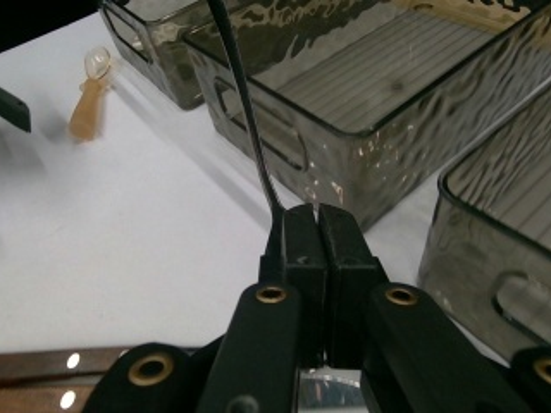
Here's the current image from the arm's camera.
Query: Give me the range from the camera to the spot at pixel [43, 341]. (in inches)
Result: 7.9 inches
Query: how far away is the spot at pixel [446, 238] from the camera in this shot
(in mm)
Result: 146 millimetres
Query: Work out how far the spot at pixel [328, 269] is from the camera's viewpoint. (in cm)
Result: 8.0 centimetres
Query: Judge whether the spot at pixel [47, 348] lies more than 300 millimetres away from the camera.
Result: no
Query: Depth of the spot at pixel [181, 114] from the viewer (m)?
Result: 0.313 metres
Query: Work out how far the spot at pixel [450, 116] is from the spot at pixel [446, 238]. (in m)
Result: 0.086 metres
